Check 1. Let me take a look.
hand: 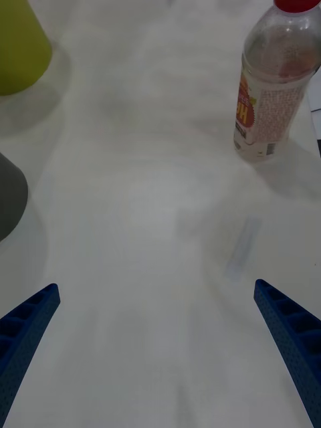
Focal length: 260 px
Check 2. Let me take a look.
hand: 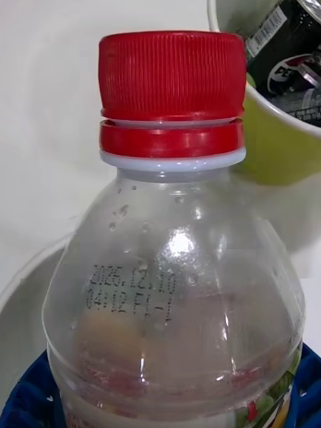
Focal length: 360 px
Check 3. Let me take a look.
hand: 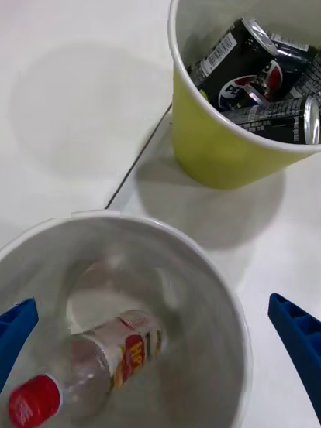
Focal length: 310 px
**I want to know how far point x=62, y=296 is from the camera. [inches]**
14.6

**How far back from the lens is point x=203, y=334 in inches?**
11.1

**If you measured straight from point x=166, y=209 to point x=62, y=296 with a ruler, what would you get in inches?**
7.4

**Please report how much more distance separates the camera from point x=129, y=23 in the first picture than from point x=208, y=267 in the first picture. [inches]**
6.2

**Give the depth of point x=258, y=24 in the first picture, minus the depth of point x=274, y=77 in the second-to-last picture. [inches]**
-4.6

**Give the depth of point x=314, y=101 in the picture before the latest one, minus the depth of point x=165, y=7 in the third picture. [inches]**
-8.6

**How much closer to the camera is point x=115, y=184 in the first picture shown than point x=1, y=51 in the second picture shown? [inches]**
4.9

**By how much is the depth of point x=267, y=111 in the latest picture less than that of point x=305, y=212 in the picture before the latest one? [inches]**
6.3

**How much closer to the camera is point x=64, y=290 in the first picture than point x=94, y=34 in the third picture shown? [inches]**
5.3

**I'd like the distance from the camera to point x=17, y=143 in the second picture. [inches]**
19.2

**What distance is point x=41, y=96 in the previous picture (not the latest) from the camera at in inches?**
19.6

